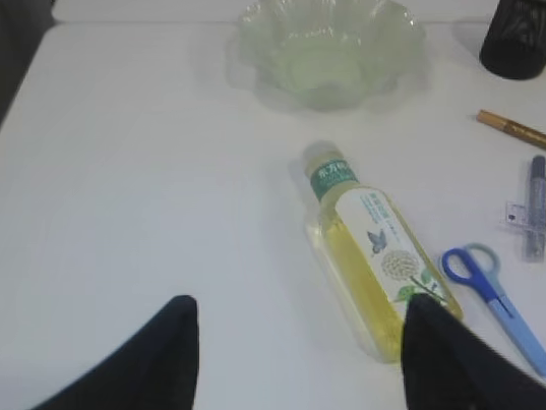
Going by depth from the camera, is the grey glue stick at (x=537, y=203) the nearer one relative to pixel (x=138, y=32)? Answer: yes
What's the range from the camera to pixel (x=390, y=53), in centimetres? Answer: Depth: 58.3cm.
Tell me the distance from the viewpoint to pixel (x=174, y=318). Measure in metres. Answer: Estimated at 0.103m.
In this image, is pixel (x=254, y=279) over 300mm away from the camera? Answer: yes
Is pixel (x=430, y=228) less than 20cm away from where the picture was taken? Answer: no
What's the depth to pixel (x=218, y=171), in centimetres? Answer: Its depth is about 50.2cm.
